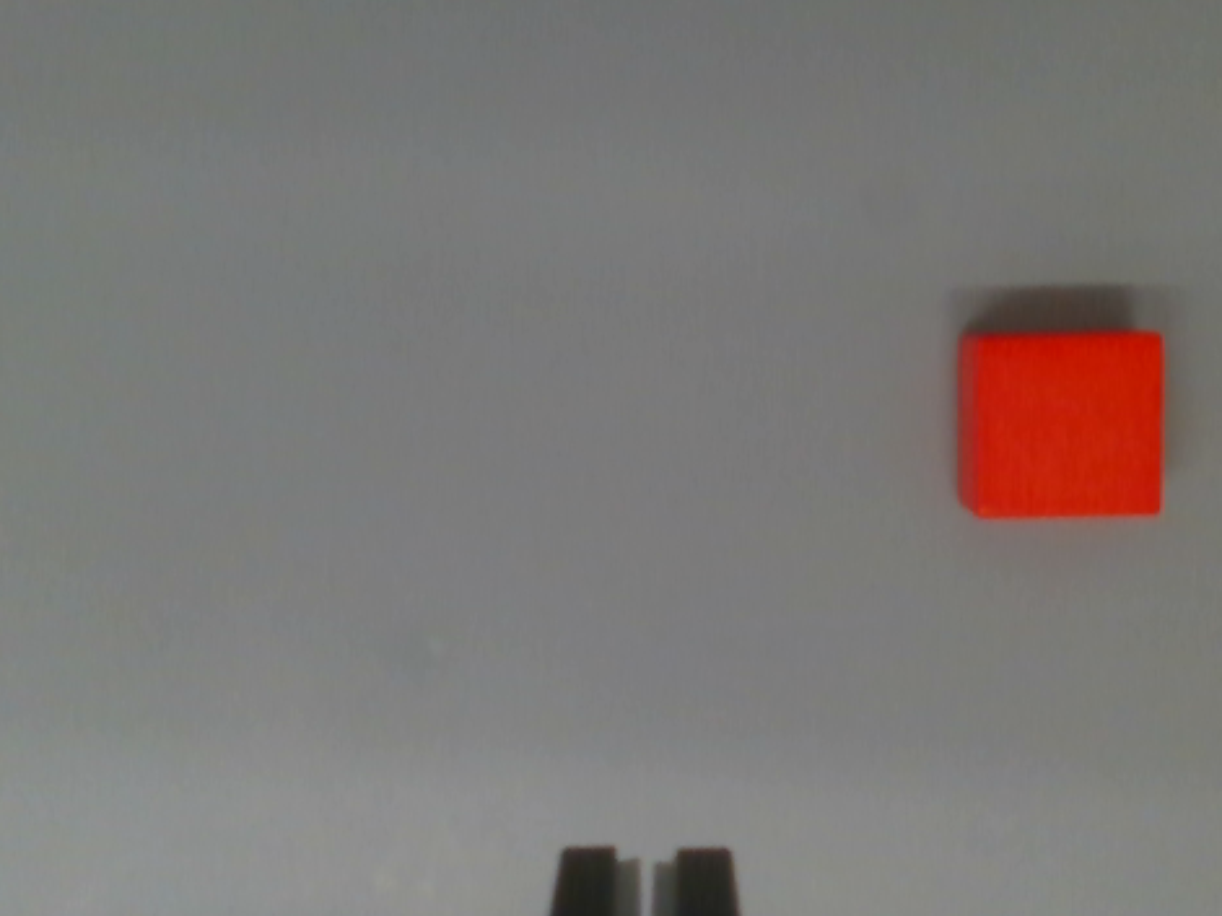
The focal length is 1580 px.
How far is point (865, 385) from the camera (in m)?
0.403
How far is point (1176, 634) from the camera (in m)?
0.406
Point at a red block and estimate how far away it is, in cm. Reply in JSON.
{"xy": [1059, 411], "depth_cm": 38.2}
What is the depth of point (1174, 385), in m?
0.404
